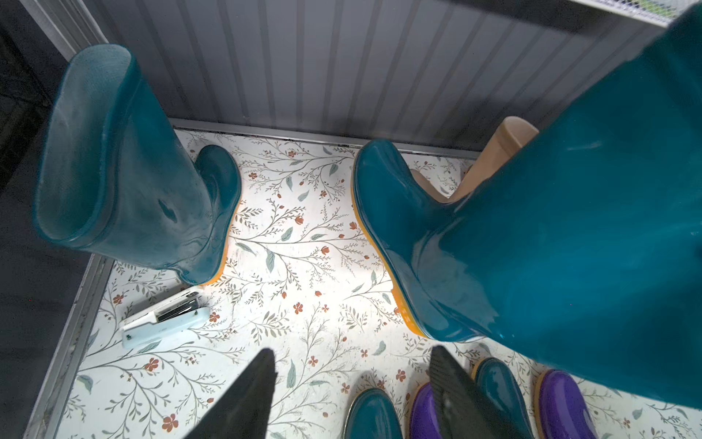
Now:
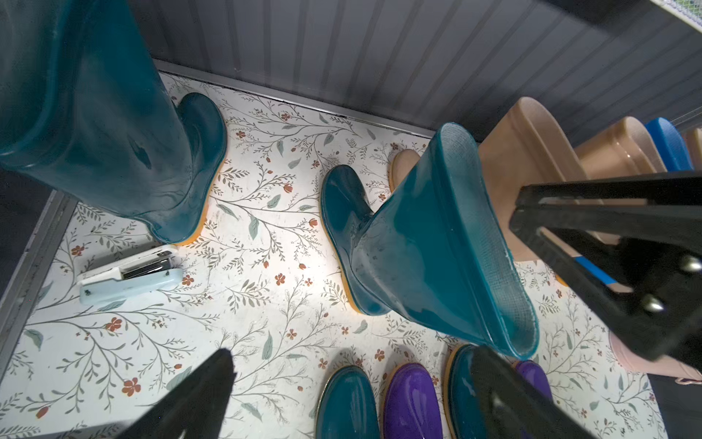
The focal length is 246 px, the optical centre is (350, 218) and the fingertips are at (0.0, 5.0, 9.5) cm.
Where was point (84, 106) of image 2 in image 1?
[125, 187]
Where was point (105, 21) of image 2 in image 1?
[138, 113]
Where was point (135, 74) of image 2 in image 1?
[160, 143]
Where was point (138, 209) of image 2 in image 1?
[170, 260]
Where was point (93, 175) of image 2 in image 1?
[133, 240]
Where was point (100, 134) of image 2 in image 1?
[137, 206]
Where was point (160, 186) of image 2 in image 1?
[186, 236]
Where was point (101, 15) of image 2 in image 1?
[134, 109]
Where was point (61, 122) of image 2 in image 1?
[109, 205]
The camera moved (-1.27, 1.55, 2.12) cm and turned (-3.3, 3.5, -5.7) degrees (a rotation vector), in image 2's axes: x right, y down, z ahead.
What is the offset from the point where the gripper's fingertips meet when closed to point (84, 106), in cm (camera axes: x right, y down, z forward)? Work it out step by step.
Match in image 1: (125, 187)
Lens distortion: small, but non-square pixels can throw off triangulation
Estimated depth ≈ 15.3 cm
Right of the camera ≈ -16.6 cm
Down from the camera ≈ -6.6 cm
From the fingertips = (right, down, depth) − fingertips = (-16.6, -6.6, 15.3) − (0.0, 5.0, 9.5) = (-16.6, -11.6, 5.8) cm
If I closed now, would that point be between the fingertips? no
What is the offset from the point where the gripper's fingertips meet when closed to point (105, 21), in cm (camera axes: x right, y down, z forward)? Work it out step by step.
Match in image 1: (138, 113)
Lens distortion: small, but non-square pixels can throw off triangulation
Estimated depth ≈ 17.2 cm
Right of the camera ≈ -17.2 cm
Down from the camera ≈ -13.0 cm
From the fingertips = (right, down, depth) − fingertips = (-17.2, -13.0, 17.2) − (0.0, 5.0, 9.5) = (-17.2, -18.0, 7.7) cm
If I closed now, would that point be between the fingertips? no
